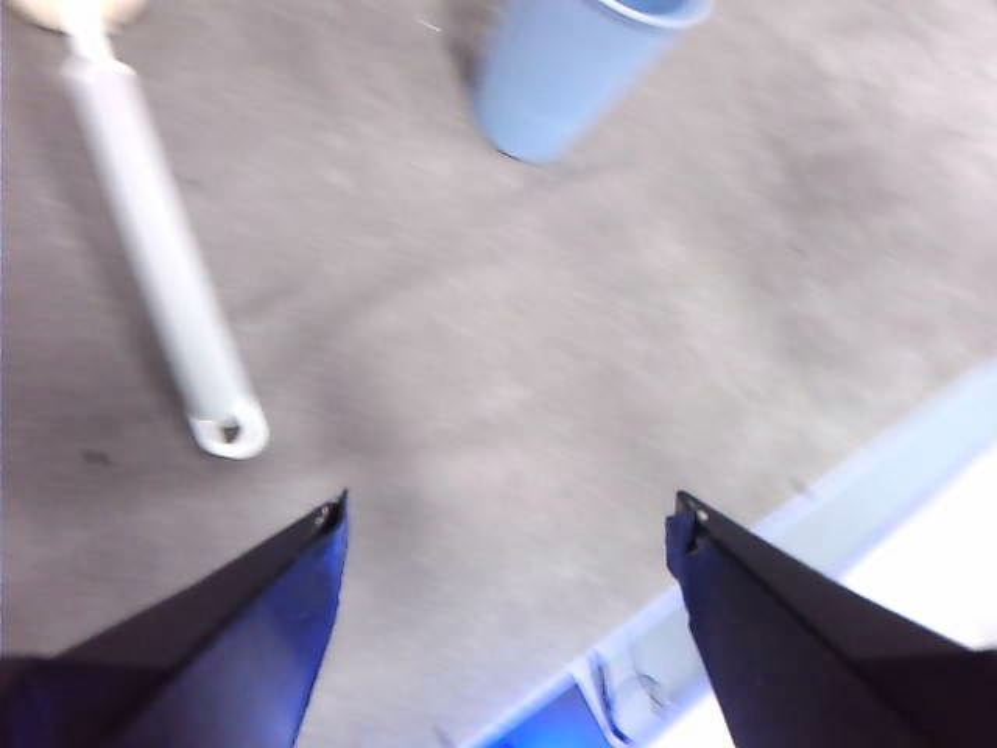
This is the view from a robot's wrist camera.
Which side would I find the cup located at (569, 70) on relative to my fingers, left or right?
right
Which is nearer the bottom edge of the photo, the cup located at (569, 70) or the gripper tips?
the gripper tips
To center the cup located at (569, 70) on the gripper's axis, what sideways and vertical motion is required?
right by 27 mm / up by 88 mm
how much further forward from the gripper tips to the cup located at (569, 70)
approx. 234 mm
